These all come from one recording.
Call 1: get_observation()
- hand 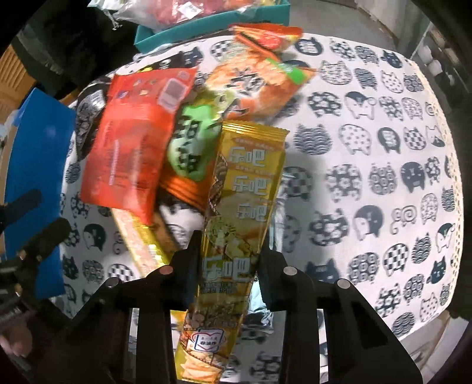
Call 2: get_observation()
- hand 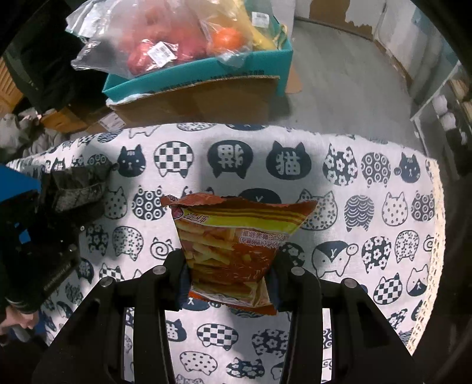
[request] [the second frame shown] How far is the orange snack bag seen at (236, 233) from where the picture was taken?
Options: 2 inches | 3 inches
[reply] 3 inches
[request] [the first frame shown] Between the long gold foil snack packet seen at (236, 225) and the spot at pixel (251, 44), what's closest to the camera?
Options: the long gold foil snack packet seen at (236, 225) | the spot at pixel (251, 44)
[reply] the long gold foil snack packet seen at (236, 225)
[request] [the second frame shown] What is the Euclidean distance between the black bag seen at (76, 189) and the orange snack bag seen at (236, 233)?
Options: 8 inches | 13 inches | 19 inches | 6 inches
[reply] 6 inches
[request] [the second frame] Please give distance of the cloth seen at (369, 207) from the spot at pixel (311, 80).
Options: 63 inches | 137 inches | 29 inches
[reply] 29 inches
